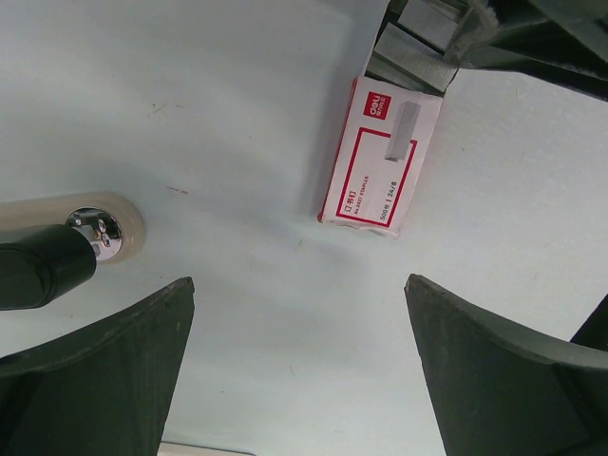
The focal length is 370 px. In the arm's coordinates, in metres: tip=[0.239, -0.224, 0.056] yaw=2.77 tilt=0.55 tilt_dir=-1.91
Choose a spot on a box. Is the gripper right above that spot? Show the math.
Box: at (391, 119)
Going straight down, the gripper lands at: (305, 238)
Gap right in the image ≈ 0.039 m
Gap up in the image ≈ 0.058 m
Image right, in the arm's axes = (cos(yaw), sin(yaw)) = (cos(2.77), sin(2.77)) = (-0.932, 0.363)
Image up, in the arm's axes = (-sin(yaw), cos(yaw)) = (-0.363, -0.932)
Move = gap right × image right + gap up × image up = 0.039 × (-0.932, 0.363) + 0.058 × (-0.363, -0.932) = (-0.057, -0.040) m
Target = tip + move = (0.239, -0.224) + (-0.057, -0.040) = (0.182, -0.264) m
Length of the move = √((-0.057)² + (-0.040)²) = 0.070 m
Lined up (within 0.02 m)? 0.070 ≥ 0.02, so no
